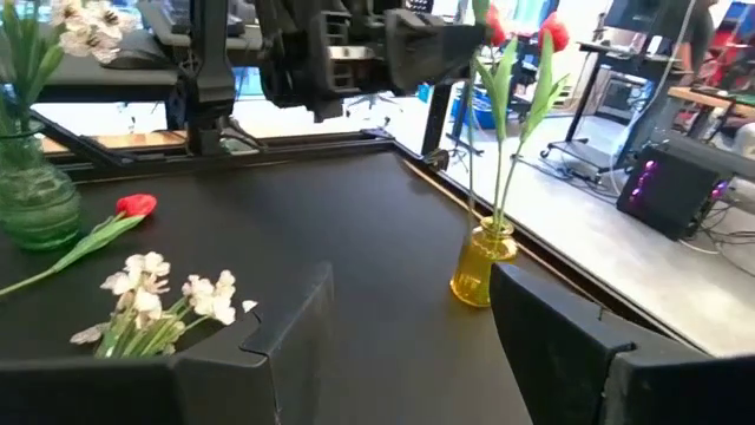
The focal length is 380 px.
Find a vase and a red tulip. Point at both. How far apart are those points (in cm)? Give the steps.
Vase: at (488, 248), depth ≈ 40.4 cm
Red tulip: at (137, 206), depth ≈ 47.4 cm
Difference in the image plane ≈ 42.0 cm
Depth difference = 47.4 − 40.4 = 7.0 cm
Total distance = √(difference in the image plane² + depth difference²) = √(42.0² + 7.0²) = 42.6 cm
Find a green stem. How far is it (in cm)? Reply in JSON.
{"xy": [48, 272], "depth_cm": 38.5}
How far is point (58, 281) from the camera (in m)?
0.383
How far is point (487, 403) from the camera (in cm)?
33.6
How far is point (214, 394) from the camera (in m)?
0.045
